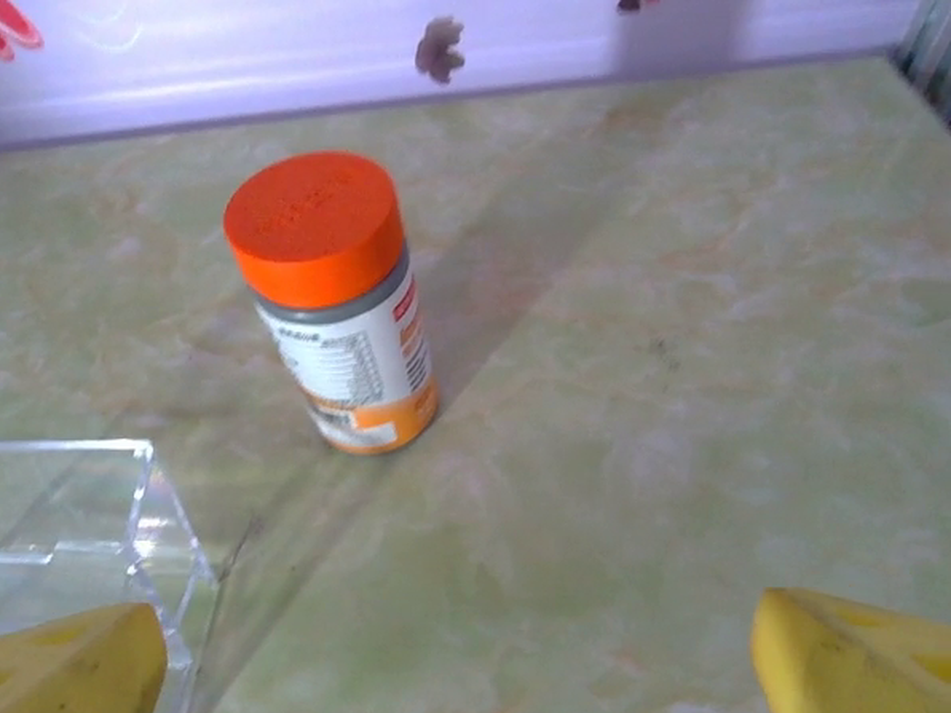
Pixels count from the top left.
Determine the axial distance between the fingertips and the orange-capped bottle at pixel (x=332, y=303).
Roughly 104 mm.
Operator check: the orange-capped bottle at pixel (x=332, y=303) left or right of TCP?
I'd say left.
